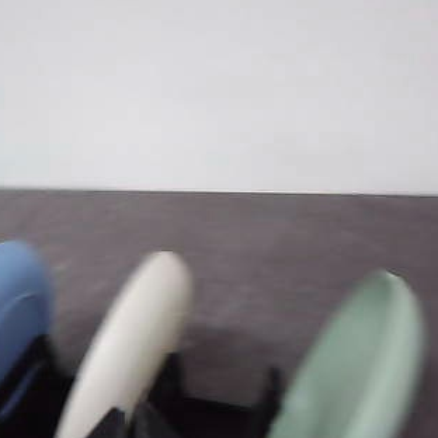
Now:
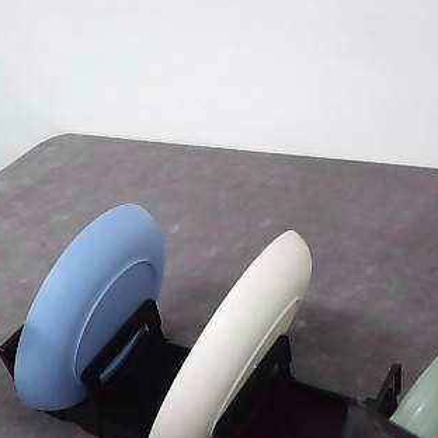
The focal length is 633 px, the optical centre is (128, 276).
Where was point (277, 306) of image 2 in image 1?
[161, 319]
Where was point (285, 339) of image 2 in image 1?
[174, 357]
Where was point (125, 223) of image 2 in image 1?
[11, 259]
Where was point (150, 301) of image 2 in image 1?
[41, 336]
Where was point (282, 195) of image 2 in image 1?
[160, 228]
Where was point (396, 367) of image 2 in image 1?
[273, 369]
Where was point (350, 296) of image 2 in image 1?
[229, 313]
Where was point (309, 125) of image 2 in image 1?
[177, 162]
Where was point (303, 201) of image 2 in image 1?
[179, 232]
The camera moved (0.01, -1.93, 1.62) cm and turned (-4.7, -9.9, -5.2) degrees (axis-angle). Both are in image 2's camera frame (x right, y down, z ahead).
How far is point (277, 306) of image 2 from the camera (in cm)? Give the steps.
Same point in image 1: (161, 319)
Lens distortion: small
Without the rotation = (161, 319) rotated by (4.7, 9.9, 5.2) degrees = (271, 275)
Disparity in y = 275 − 306 = -31 px
Pixels from centre = 275 − 276 = -1 px
Depth = (focal length × move down − pixels from centre × move ahead) ÷ disparity = (633 × (-1.93) − (-1) × 1.62) ÷ (-31) = (-1221.69 − (-1.62)) ÷ (-31) = -1220.07 ÷ (-31) = 39.4 cm
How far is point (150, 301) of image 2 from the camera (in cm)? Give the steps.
Same point in image 1: (41, 336)
Lens distortion: small
Without the rotation = (41, 336) rotated by (4.7, 9.9, 5.2) degrees = (148, 280)
Disparity in y = 280 − 301 = -21 px
Pixels from centre = 280 − 276 = 4 px
Depth = (focal length × move down − pixels from centre × move ahead) ÷ disparity = (633 × (-1.93) − 4 × 1.62) ÷ (-21) = (-1221.69 − 6.48) ÷ (-21) = -1228.17 ÷ (-21) = 58.5 cm
